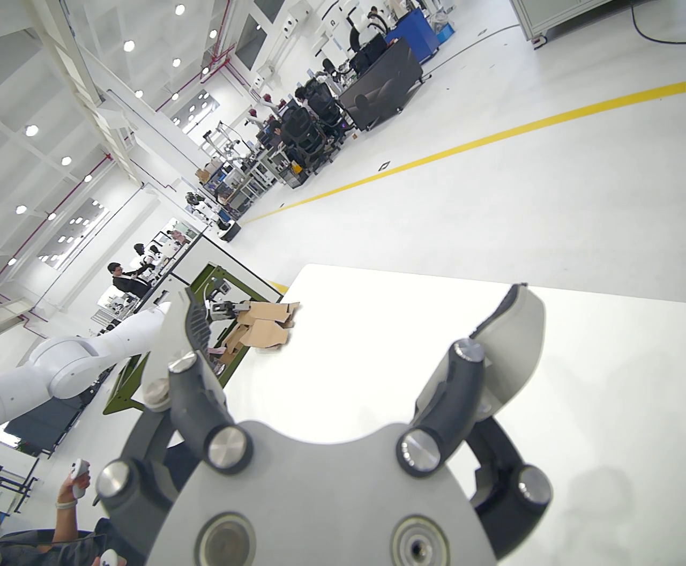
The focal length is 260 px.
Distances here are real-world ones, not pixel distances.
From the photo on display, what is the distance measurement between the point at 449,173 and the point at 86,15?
580.6 cm

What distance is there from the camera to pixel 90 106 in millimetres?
4079

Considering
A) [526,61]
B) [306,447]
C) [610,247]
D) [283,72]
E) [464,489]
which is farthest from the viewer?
[283,72]

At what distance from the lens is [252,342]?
72.8cm

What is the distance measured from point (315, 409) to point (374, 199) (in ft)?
6.861

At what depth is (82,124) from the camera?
15.627ft

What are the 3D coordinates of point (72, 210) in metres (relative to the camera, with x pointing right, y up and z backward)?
(-6.022, 1.286, -5.403)

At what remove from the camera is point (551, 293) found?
315 millimetres

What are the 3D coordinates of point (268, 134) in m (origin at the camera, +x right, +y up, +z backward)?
(-1.044, 2.051, -3.859)

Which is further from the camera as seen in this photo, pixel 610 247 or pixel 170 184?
pixel 170 184

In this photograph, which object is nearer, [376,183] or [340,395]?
[340,395]

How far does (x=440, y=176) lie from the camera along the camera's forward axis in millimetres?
1836

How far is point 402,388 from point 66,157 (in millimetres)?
7723

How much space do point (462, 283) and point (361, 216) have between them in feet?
6.295

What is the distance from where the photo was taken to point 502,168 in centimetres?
144.8

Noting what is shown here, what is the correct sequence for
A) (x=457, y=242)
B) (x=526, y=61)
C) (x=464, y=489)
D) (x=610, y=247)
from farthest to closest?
1. (x=526, y=61)
2. (x=457, y=242)
3. (x=610, y=247)
4. (x=464, y=489)

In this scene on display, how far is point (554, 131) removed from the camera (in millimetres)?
1322

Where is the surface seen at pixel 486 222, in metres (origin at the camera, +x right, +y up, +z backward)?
(0.781, 0.237, -1.289)

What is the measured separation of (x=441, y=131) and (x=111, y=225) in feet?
22.969

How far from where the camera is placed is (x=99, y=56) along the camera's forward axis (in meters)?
3.957

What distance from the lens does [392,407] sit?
377 mm

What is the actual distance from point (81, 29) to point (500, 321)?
253.53 inches

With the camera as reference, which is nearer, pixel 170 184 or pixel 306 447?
pixel 306 447
